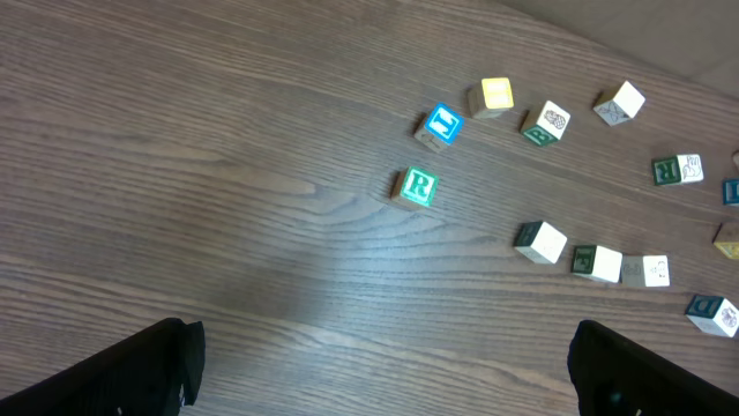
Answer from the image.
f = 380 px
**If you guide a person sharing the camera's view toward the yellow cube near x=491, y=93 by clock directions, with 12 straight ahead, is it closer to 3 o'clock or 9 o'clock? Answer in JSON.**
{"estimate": "3 o'clock"}

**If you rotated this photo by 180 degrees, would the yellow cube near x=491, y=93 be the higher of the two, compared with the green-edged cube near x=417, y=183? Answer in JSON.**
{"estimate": "no"}

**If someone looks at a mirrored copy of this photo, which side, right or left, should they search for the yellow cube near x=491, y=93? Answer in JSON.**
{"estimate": "left"}

